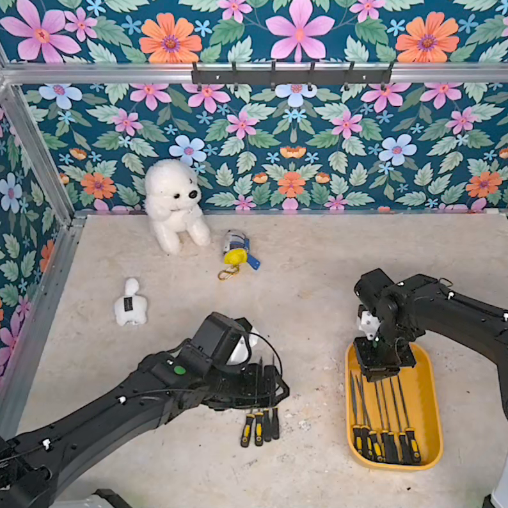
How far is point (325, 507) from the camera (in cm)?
79.8
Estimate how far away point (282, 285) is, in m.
1.091
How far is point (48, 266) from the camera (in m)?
1.185
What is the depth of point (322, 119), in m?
1.063
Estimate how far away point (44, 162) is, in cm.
110.8
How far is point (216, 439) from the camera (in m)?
0.868
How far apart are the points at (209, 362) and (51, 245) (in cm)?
77.0
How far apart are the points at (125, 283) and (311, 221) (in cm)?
49.5
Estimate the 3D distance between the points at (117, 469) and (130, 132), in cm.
71.1
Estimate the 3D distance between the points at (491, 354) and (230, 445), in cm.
50.5
